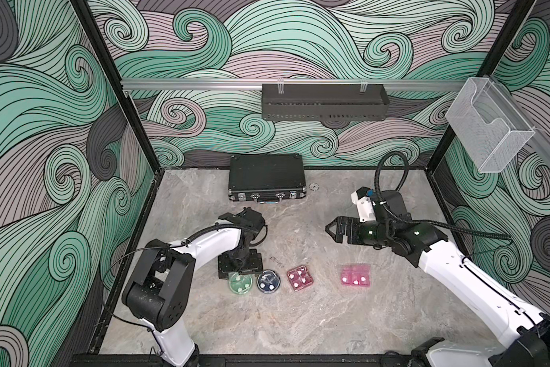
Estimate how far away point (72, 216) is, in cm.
79.0
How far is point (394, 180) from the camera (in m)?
1.20
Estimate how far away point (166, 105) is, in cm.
105.7
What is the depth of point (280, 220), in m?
1.07
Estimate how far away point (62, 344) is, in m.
0.74
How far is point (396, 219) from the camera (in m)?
0.60
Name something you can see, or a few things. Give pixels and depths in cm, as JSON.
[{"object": "dark pink square pillbox", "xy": [299, 277], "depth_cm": 90.8}, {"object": "black hard carrying case", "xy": [272, 179], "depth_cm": 113.1}]
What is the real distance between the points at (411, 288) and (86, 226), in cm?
99.8
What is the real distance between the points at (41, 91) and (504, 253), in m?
1.33
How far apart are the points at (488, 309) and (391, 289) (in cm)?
46.8
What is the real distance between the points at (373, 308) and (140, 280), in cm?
66.7
